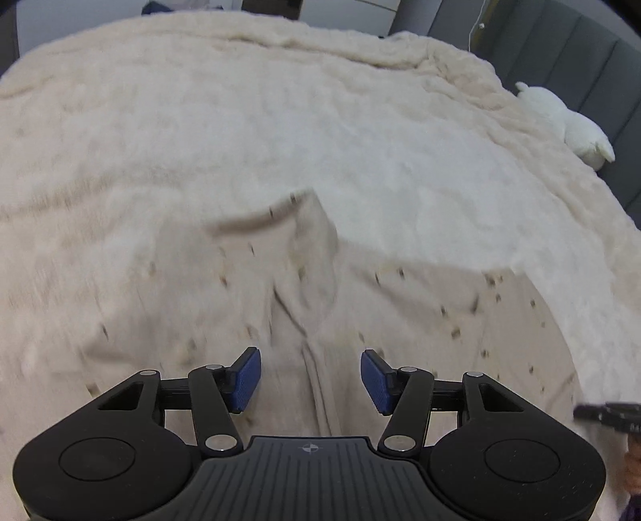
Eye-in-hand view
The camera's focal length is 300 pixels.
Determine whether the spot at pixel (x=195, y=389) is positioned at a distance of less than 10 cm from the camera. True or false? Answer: true
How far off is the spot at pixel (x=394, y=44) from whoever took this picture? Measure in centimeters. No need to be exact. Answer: 79
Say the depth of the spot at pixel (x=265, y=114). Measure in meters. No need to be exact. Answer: 0.42
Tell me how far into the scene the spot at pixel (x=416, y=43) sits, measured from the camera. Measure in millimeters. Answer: 782
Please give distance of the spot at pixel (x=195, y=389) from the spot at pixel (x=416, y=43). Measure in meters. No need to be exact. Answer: 1.21
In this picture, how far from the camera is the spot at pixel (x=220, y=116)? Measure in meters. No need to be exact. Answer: 0.39
